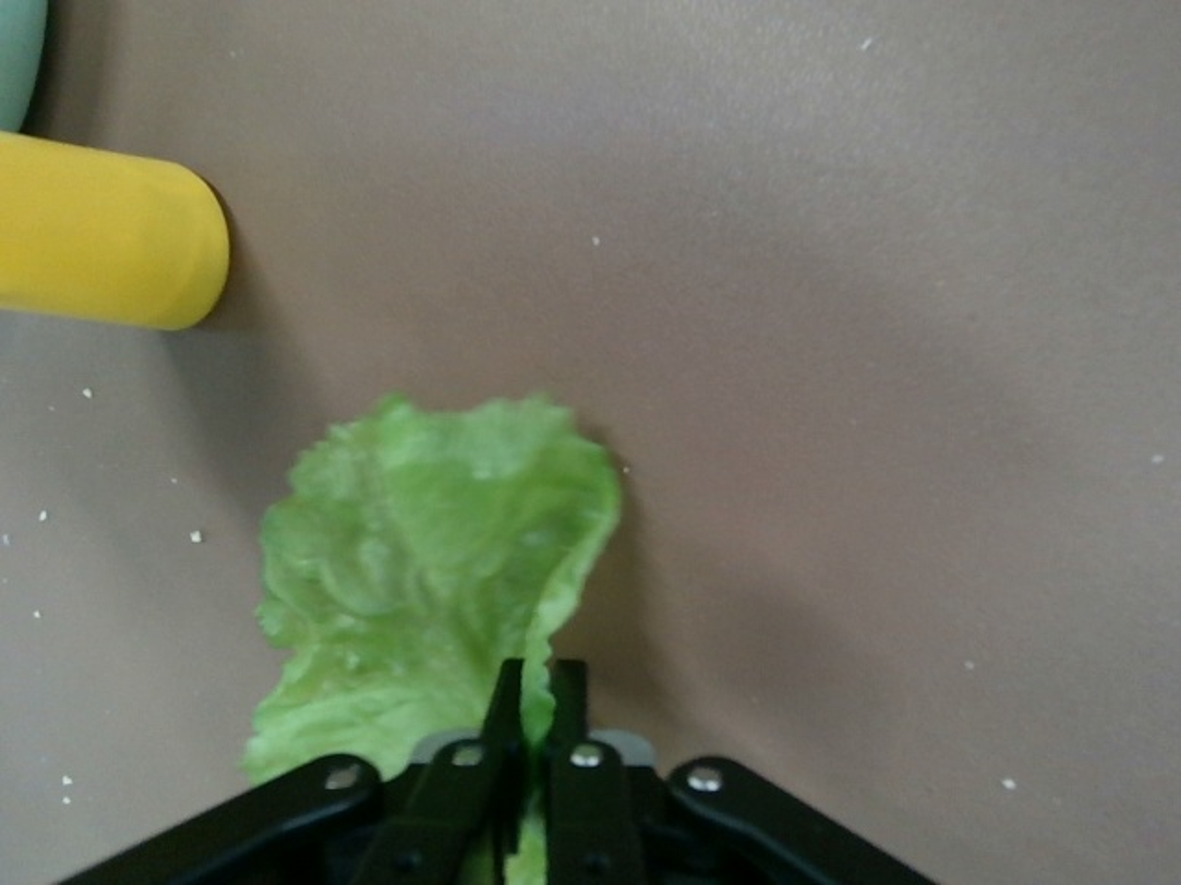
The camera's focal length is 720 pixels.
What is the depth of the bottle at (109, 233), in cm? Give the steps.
True span ~ 4.4 cm
Endpoints: (98, 320), (120, 154)
Apparent span = sqrt((120 - 98)**2 + (320 - 154)**2) = 167 px
Distance from the camera = focal length * true span / apparent span = 720 * 4.4 / 167 = 19.0 cm
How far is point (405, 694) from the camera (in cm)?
16.6
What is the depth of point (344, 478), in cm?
17.1
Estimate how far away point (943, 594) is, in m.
0.13
